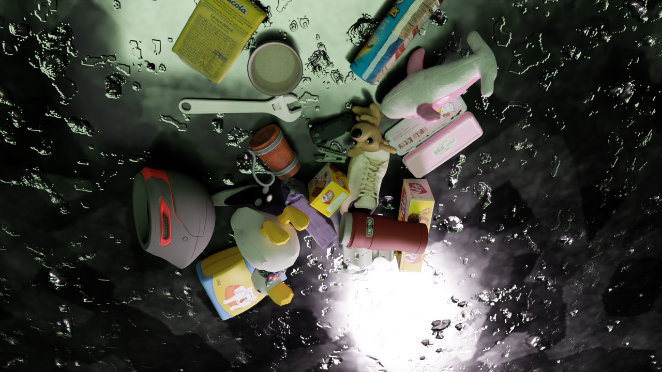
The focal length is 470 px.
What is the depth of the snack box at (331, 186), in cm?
115.1
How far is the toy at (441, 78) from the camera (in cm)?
103.7
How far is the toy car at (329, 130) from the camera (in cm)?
110.8
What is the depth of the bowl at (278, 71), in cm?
100.6
